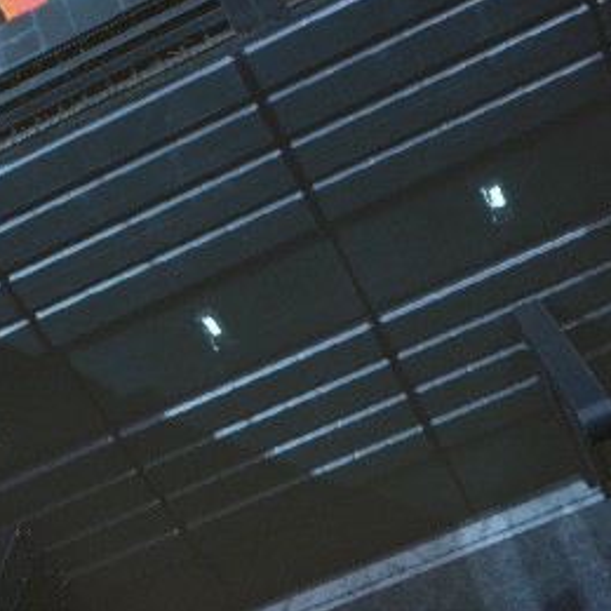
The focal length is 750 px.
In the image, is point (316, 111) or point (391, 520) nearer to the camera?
point (316, 111)

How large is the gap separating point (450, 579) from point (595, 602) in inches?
123

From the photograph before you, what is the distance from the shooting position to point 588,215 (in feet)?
48.8

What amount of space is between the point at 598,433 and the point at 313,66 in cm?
768

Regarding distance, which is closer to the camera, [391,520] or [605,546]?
[605,546]

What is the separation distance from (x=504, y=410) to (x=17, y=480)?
10512 millimetres

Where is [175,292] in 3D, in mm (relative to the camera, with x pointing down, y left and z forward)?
(-352, 2532, 14816)

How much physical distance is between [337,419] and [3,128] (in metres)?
8.94

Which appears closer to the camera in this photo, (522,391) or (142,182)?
(142,182)

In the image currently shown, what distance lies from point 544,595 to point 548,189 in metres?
8.14

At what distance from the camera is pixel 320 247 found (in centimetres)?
1471

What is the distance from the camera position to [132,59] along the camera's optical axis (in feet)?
42.6

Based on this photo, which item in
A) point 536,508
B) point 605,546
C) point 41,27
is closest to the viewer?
point 41,27

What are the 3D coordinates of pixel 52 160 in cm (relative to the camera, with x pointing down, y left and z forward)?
(-267, 454, 1337)

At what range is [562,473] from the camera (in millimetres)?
17756

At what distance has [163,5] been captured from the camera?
12.7 metres

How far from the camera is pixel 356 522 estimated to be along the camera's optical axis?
714 inches

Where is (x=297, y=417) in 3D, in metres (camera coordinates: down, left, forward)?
(2.22, 0.16, 16.36)

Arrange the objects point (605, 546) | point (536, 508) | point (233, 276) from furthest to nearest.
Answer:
point (536, 508)
point (605, 546)
point (233, 276)

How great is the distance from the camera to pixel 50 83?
13.3 meters

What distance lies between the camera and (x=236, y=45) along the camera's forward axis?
509 inches

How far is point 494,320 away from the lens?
50.7 ft

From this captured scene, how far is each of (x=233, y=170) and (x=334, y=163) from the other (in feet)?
6.15
